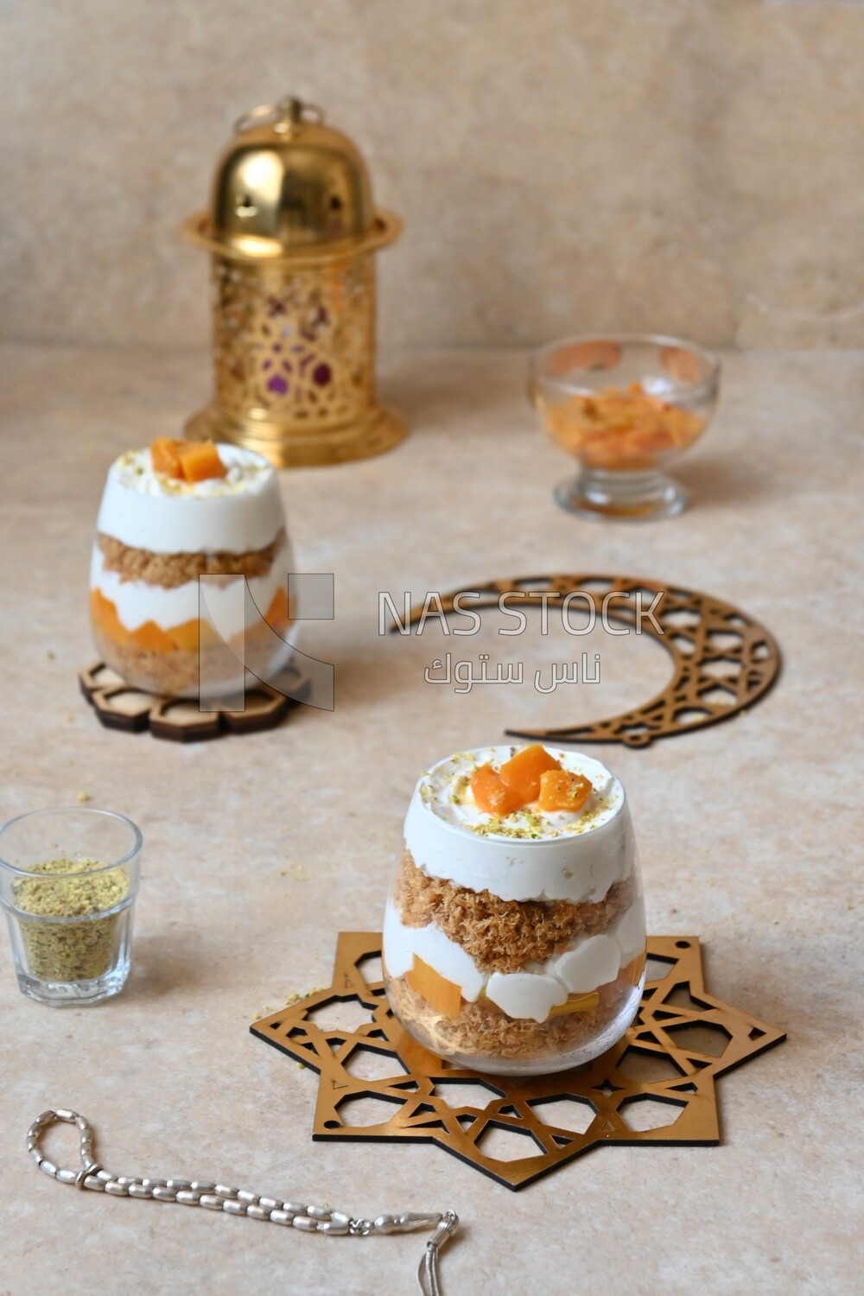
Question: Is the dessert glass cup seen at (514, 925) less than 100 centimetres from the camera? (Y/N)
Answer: Y

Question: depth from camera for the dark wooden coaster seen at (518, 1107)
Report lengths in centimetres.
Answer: 84.8 centimetres

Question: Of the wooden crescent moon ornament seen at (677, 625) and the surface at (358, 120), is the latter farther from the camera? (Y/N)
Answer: Y

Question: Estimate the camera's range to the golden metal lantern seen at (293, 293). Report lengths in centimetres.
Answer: 131.8 centimetres

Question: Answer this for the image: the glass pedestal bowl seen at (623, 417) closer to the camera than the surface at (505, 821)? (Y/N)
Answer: N

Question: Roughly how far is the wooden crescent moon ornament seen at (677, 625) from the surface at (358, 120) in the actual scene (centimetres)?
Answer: 46.9 centimetres

